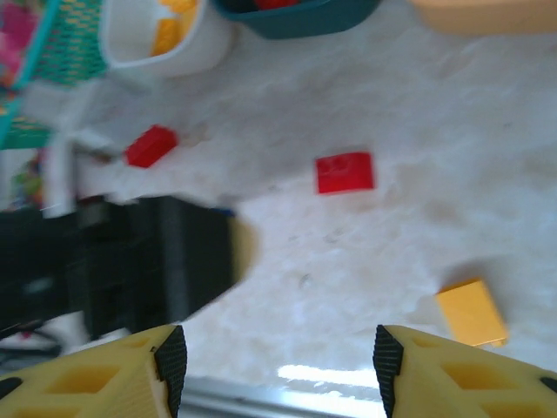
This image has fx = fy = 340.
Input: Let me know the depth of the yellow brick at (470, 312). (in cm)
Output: Around 22.6 cm.
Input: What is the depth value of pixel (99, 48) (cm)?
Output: Around 47.5 cm.
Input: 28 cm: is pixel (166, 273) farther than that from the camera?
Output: No.
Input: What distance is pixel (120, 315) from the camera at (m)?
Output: Around 0.154 m.
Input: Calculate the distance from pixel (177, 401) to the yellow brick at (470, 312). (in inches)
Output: Around 8.2 in.
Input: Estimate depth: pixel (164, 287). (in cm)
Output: Around 15.7 cm.
